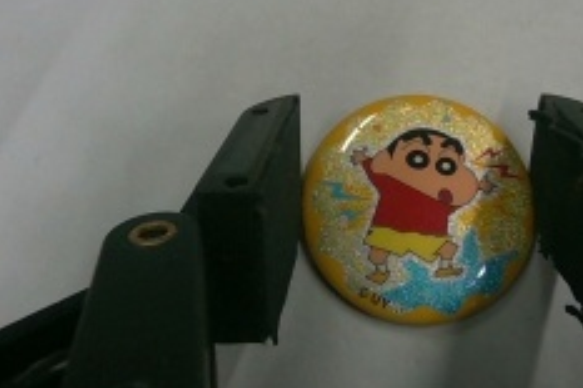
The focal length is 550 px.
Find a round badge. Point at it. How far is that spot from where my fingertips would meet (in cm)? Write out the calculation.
Where the fingertips would meet: at (414, 156), depth ≈ 11.4 cm
Round badge: at (416, 181), depth ≈ 10.2 cm
Ahead = object depth - fingertip depth = 10.2 - 11.4 = -1.2 cm
Right of the fingertips ≈ 0.0 cm
Down from the fingertips ≈ 0.4 cm
Straight-line distance = √(ahead² + right² + down²) = √((-1.2)² + 0.0² + 0.4²) = 1.3 cm
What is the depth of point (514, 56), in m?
0.120
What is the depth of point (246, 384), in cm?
9.4
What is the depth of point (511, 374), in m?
0.095
